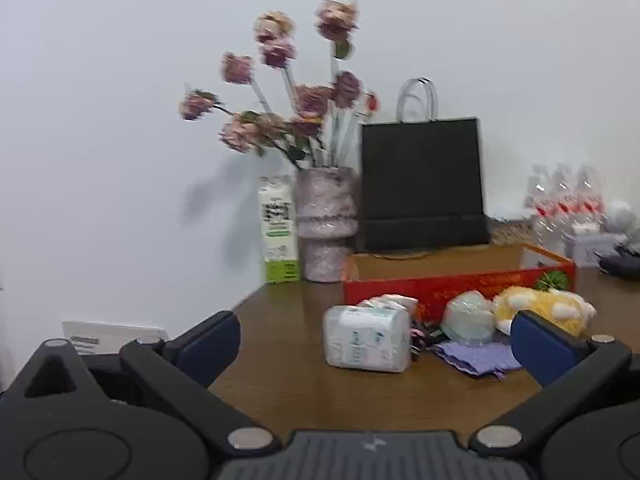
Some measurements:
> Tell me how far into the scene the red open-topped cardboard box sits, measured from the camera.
approx. 0.549 meters
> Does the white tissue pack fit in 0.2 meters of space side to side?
yes
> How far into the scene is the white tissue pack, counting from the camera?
approx. 0.416 meters
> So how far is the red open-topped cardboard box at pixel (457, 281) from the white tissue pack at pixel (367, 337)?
approx. 0.180 meters
